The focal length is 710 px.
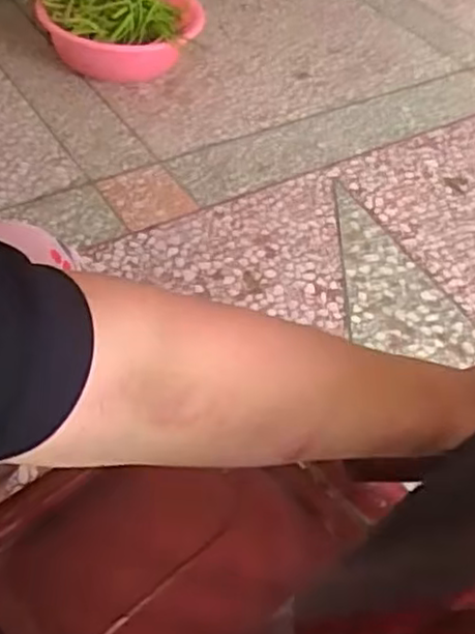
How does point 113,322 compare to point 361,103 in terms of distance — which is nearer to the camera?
point 113,322

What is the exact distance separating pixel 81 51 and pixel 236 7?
1.960 feet

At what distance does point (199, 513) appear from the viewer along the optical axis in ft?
1.968

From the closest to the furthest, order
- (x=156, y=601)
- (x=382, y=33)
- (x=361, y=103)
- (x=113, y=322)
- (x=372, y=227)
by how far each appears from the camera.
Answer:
(x=113, y=322)
(x=156, y=601)
(x=372, y=227)
(x=361, y=103)
(x=382, y=33)

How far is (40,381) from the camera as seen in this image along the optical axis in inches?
11.48

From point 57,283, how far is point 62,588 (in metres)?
0.317

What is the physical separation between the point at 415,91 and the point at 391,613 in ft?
4.876

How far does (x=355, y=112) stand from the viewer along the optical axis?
5.254ft

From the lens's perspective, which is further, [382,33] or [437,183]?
[382,33]

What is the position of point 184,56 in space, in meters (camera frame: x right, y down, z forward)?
(-0.116, -0.587, 1.546)

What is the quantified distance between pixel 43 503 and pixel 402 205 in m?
1.009

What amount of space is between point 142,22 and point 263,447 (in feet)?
4.245

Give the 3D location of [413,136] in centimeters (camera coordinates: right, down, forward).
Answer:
(38.4, -39.6, 156.5)

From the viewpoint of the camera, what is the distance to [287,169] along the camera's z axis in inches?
55.20

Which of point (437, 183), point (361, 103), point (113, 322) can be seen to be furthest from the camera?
point (361, 103)

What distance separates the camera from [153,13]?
144.3 centimetres

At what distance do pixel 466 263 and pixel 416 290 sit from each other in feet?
0.425

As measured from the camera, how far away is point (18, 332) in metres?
0.290

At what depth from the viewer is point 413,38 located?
6.293 ft

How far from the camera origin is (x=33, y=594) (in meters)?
0.549

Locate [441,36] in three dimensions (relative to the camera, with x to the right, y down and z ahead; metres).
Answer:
(0.566, -0.774, 1.947)

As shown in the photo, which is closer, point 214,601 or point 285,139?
point 214,601

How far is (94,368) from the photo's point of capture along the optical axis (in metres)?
0.315
